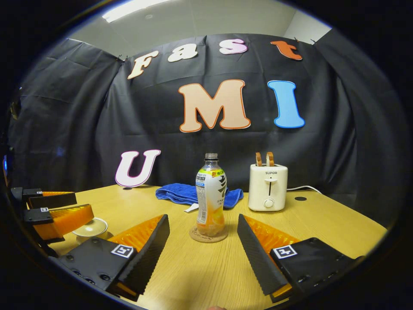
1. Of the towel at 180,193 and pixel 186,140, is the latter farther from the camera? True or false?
true
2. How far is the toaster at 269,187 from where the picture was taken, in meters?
0.438 m
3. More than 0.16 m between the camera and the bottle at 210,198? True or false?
true
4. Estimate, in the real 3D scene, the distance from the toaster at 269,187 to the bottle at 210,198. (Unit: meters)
0.264 m
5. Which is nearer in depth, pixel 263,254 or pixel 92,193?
pixel 263,254
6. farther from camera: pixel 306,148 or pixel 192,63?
pixel 192,63
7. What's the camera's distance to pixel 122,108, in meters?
0.953 m
